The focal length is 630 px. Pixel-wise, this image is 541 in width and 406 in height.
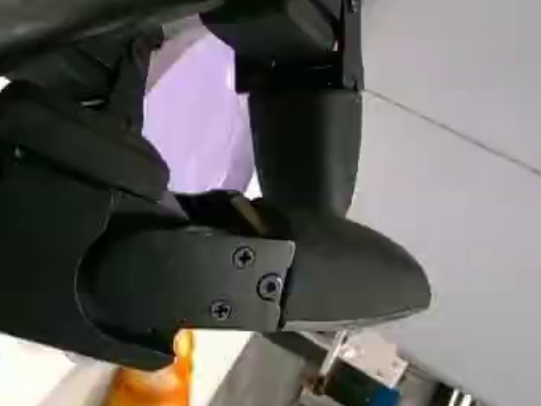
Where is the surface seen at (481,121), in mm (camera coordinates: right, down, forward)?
(200, -78, 592)

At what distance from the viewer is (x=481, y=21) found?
0.53 m

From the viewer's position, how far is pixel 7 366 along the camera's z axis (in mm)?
316

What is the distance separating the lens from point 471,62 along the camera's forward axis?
558mm

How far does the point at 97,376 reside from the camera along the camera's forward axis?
1.447ft

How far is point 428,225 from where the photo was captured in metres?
0.72

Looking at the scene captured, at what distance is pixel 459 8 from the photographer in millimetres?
531

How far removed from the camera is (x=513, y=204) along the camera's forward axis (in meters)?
0.63

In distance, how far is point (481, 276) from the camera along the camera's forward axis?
722 mm

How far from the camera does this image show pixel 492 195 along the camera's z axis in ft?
2.10
